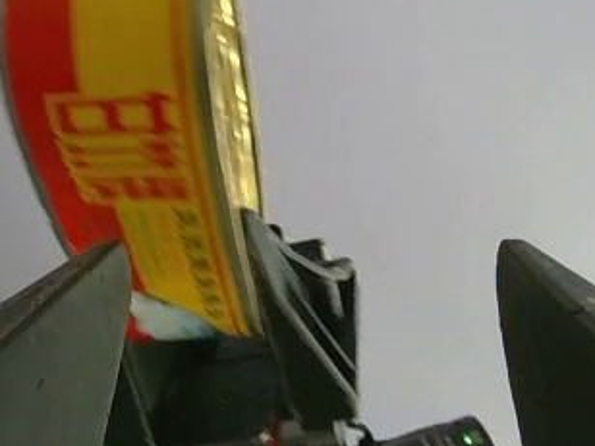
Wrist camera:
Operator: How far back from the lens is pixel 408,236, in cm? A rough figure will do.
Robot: 78
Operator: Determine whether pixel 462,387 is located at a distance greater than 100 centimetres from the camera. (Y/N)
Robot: N
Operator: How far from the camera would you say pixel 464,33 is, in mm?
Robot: 803
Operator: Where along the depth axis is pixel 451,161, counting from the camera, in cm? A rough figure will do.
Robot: 79
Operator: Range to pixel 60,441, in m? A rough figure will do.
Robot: 0.11
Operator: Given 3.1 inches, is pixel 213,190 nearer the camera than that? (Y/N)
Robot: N
